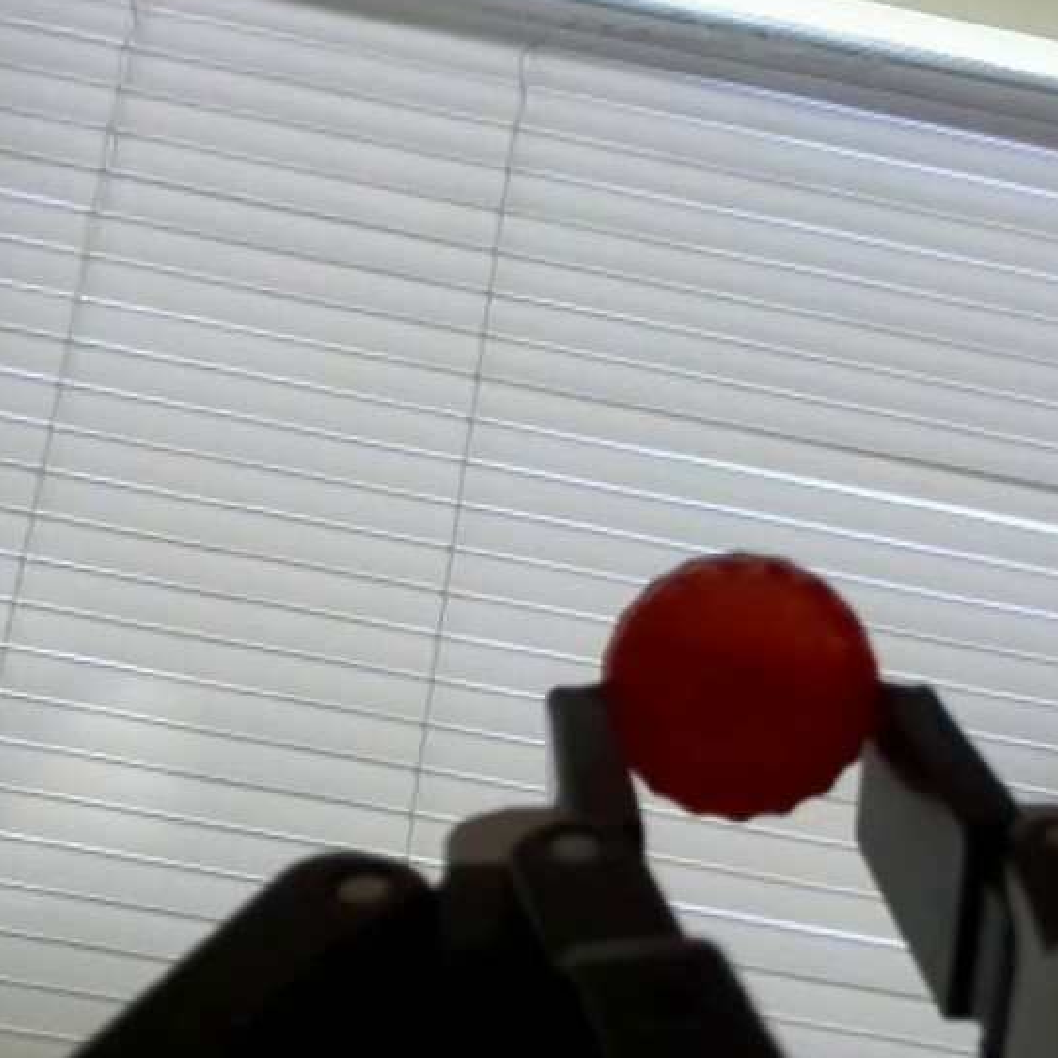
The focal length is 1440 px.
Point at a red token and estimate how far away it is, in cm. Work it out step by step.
Pixel: (739, 655)
Opposite edges: (680, 566), (799, 802)
Apparent size = sqrt((799 - 680)**2 + (802 - 566)**2) = 264 px
Real size ~ 2.9 cm
Distance from the camera = focal length * real size / apparent size = 1440 * 2.9 / 264 = 15.8 cm
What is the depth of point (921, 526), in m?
0.703
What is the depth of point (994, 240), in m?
0.717
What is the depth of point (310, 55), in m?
0.700
